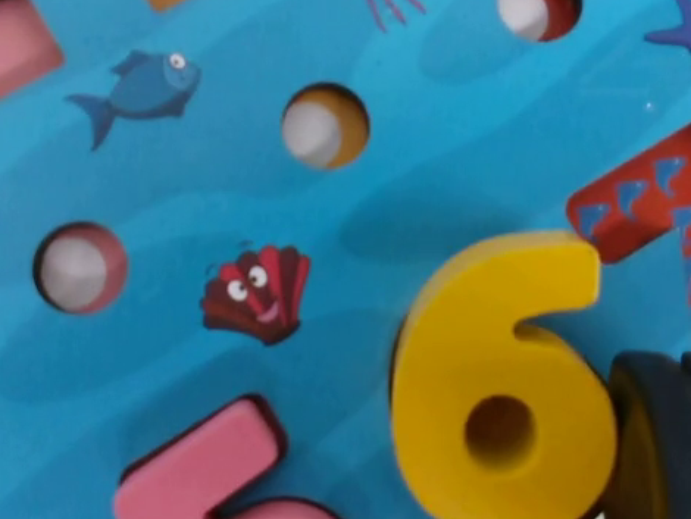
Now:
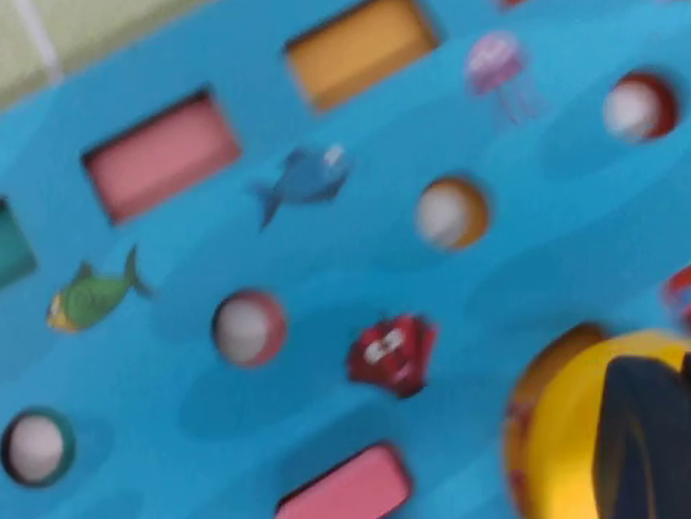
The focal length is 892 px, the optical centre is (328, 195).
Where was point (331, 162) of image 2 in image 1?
[178, 66]
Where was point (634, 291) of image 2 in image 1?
[529, 210]
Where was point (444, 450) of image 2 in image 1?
[321, 401]
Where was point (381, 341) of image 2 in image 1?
[244, 279]
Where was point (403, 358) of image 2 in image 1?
[271, 296]
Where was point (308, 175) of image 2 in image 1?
[148, 84]
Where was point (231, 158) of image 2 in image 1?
[54, 65]
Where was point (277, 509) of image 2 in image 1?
[120, 481]
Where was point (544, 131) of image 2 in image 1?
[426, 31]
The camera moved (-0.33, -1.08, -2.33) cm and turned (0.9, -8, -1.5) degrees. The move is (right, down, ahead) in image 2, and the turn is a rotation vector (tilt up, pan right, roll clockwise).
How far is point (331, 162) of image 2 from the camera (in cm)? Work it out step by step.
Same point in image 1: (178, 66)
Lens distortion: small
Corrected for the turn = (178, 66) rotated by (-0.9, 8, 1.5) degrees = (307, 80)
Shift in y = 80 − 162 = -82 px
Pixels from centre = 80 − 195 = -115 px
Depth = (focal length × move down − pixels from centre × move ahead) / shift = (892 × (-1.08) − (-115) × (-2.33)) / (-82) = (-963.36 − 267.95) / (-82) = -1231.31 / (-82) = 15.0 cm
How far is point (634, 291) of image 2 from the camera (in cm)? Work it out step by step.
Same point in image 1: (529, 210)
Lens distortion: small
Corrected for the turn = (529, 210) rotated by (-0.9, 8, 1.5) degrees = (664, 232)
Shift in y = 232 − 291 = -59 px
Pixels from centre = 232 − 195 = 37 px
Depth = (focal length × move down − pixels from centre × move ahead) / shift = (892 × (-1.08) − 37 × (-2.33)) / (-59) = (-963.36 − (-86.21)) / (-59) = -877.15 / (-59) = 14.9 cm
